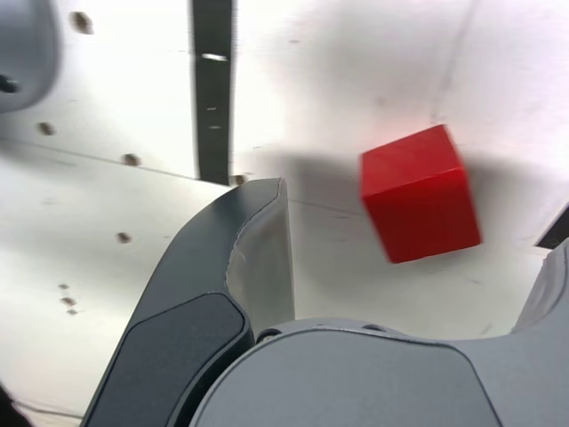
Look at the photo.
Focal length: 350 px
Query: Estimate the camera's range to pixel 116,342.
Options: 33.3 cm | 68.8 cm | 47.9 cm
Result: 33.3 cm
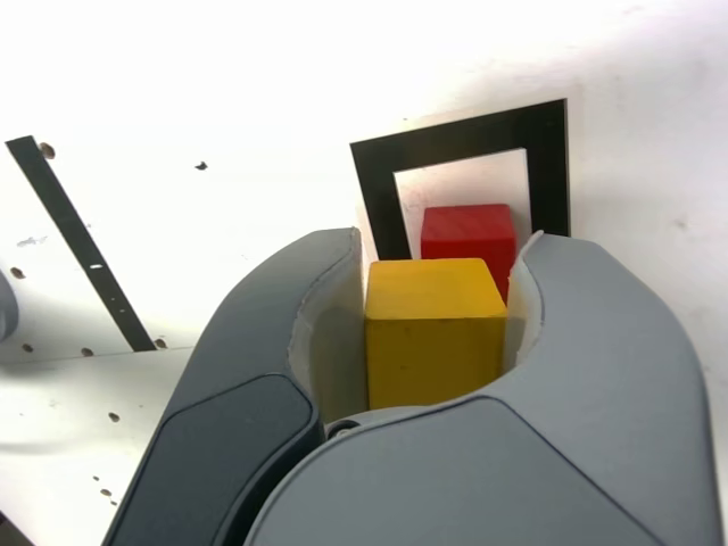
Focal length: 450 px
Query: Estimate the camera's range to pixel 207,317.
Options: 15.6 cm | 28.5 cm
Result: 28.5 cm
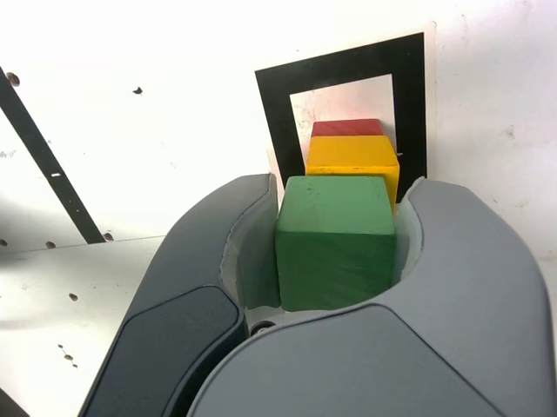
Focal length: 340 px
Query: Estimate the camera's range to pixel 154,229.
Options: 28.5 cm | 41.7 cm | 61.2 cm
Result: 28.5 cm
